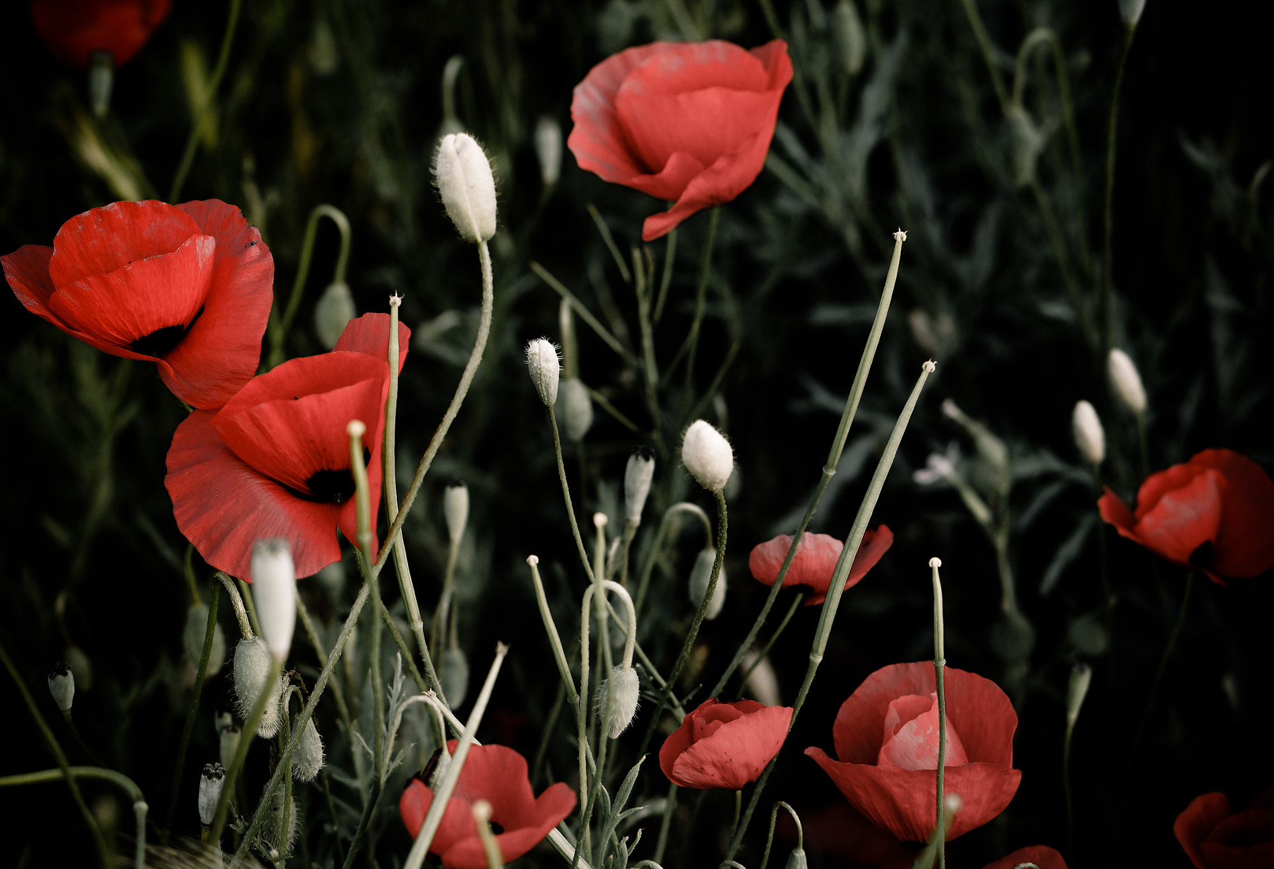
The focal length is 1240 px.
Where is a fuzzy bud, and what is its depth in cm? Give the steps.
Location: (466, 186)
Endpoints: (453, 134), (481, 241)
Apparent span = √((481 − 453)² + (241 − 134)²) = 111 px
Real span ≈ 2.2 cm
Distance = focal length × real span / apparent span = 1240 × 2.2 / 111 = 24.6 cm
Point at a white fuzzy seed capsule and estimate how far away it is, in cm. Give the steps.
Location: (275, 594)
Endpoints: (270, 540), (280, 660)
Apparent span = √((280 − 270)² + (660 − 540)²) = 120 px
Real span ≈ 1.8 cm
Distance = focal length × real span / apparent span = 1240 × 1.8 / 120 = 18.6 cm
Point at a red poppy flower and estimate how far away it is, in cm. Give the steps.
Location: (284, 456)
Endpoints: (198, 548), (404, 326)
Apparent span = √((404 − 198)² + (548 − 326)²) = 303 px
Real span ≈ 5.9 cm
Distance = focal length × real span / apparent span = 1240 × 5.9 / 303 = 24.1 cm
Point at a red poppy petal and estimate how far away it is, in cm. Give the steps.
Location: (240, 505)
Endpoints: (168, 455), (326, 565)
Apparent span = √((326 − 168)² + (565 − 455)²) = 193 px
Real span ≈ 3.8 cm
Distance = focal length × real span / apparent span = 1240 × 3.8 / 193 = 24.4 cm
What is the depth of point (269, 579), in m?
0.18
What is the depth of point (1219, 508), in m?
0.30
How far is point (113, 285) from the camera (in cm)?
23.5
